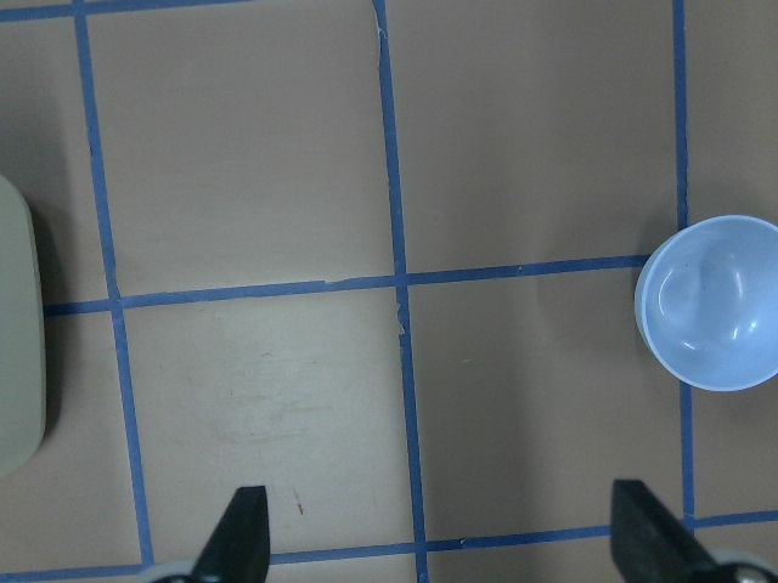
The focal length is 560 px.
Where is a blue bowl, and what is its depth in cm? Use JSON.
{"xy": [706, 294], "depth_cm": 48.0}
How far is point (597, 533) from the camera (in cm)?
50.3
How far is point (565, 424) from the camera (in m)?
0.493
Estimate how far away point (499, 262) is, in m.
0.478
